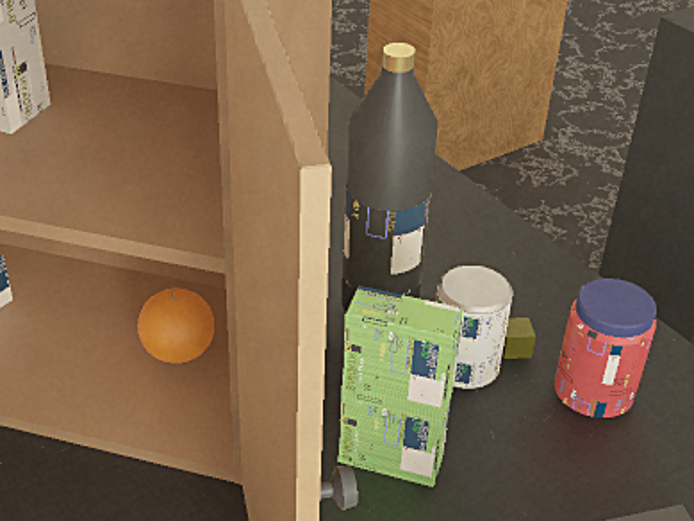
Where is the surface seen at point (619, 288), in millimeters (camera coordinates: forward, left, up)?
(1043, -263, -27)

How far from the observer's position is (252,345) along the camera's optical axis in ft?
2.472

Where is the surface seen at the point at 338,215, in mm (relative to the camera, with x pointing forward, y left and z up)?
(1333, 12, 57)

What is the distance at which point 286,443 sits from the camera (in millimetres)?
627

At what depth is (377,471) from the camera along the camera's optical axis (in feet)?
3.293

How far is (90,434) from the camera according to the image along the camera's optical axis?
1.006 m

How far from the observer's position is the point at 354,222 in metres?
1.104

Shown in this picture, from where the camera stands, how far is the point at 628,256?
6.879ft

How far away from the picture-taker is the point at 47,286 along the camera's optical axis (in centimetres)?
117.8

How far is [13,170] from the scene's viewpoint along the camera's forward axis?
911 millimetres

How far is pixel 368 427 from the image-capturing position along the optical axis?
3.185 feet

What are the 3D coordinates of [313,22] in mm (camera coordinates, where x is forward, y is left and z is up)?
(896, 29, 200)
